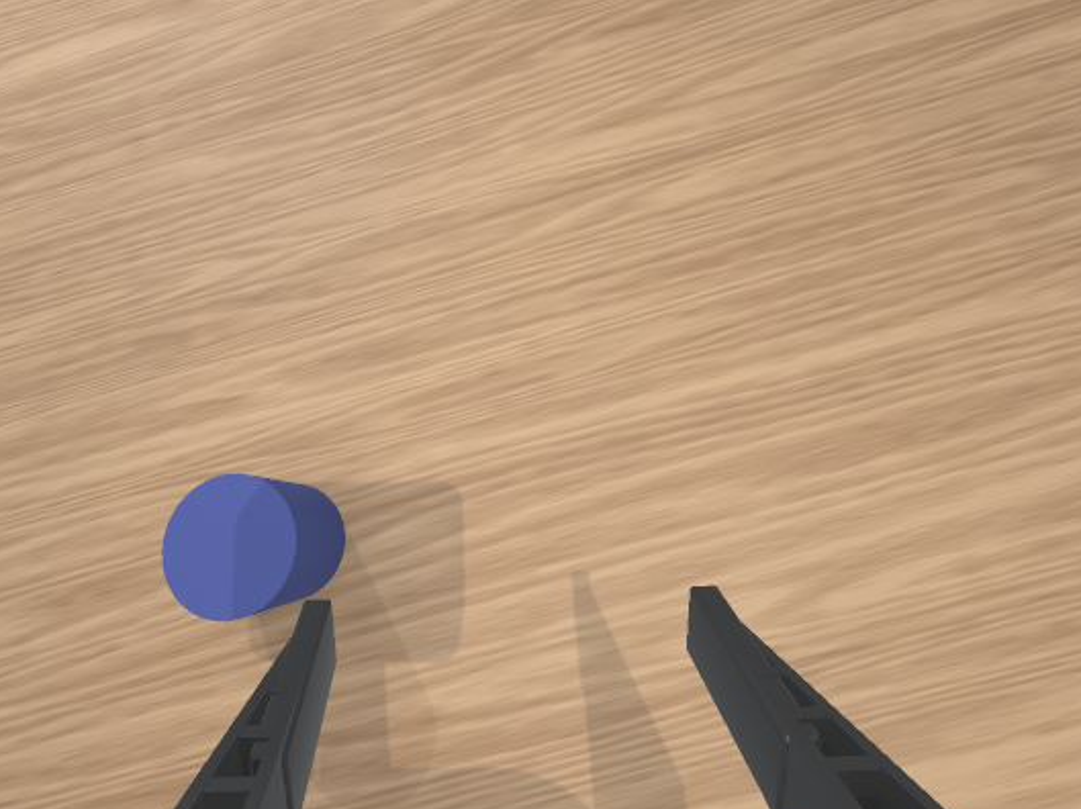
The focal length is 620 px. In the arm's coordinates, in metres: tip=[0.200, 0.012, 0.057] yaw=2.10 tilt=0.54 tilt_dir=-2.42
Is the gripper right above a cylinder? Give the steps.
Cylinder: at (250, 546)
Spot straight below the gripper: (522, 572)
Gap right in the picture ≈ -0.096 m
Gap up in the picture ≈ 0.016 m
Picture right, in the arm's axes = (cos(yaw), sin(yaw)) = (cos(2.10), sin(2.10)) = (-0.505, 0.863)
Picture up, in the arm's axes = (-sin(yaw), cos(yaw)) = (-0.863, -0.505)
Move = gap right × picture right + gap up × picture up = -0.096 × (-0.505, 0.863) + 0.016 × (-0.863, -0.505) = (0.035, -0.091) m
Goal = tip + move = (0.200, 0.012) + (0.035, -0.091) = (0.235, -0.079) m
Length of the move = √(0.035² + (-0.091)²) = 0.097 m
Lined up (within 0.02 m)? 0.097 ≥ 0.02, so no
